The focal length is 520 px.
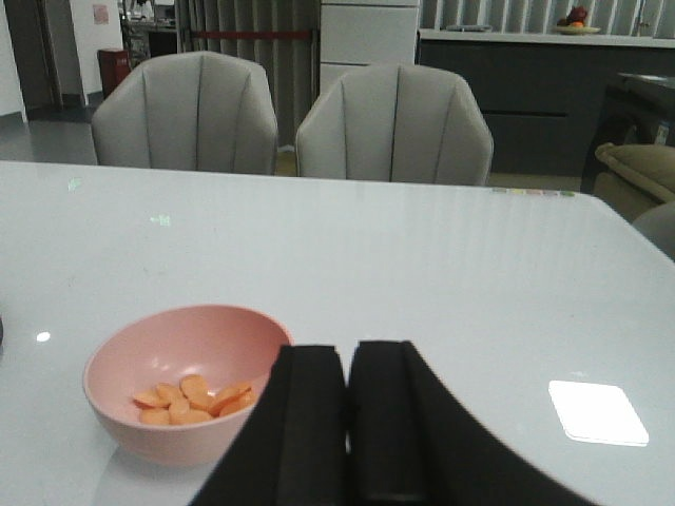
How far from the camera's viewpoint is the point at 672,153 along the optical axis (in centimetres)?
139.1

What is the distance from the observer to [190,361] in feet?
1.300

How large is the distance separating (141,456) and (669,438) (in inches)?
14.09

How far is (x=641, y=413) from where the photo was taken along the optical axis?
1.293 ft

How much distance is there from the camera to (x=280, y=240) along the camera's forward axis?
26.35 inches

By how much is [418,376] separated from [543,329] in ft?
1.440

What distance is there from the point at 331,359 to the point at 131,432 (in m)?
0.227

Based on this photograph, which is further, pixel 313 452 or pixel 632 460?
pixel 632 460

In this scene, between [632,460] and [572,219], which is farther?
[572,219]

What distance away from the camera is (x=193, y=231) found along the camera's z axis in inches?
27.21

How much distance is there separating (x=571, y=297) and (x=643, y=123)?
57.46 inches

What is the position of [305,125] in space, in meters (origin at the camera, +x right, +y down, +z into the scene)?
(-0.071, -0.277, 1.254)

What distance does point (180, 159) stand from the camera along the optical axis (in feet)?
4.626

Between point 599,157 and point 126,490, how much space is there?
5.263ft

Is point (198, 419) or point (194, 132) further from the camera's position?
point (194, 132)

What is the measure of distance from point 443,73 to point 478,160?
266 mm

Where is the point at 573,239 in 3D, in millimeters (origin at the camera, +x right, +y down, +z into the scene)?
(318, -1, 696)

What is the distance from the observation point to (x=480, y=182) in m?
1.205

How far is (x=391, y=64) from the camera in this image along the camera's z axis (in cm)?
133.7

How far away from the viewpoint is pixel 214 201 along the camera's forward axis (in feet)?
2.630

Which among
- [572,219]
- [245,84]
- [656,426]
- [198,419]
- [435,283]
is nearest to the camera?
[198,419]

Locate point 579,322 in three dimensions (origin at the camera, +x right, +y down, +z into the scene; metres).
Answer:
(0.239, 0.079, 0.510)

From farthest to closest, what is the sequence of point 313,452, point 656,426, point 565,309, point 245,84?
point 245,84 → point 565,309 → point 656,426 → point 313,452
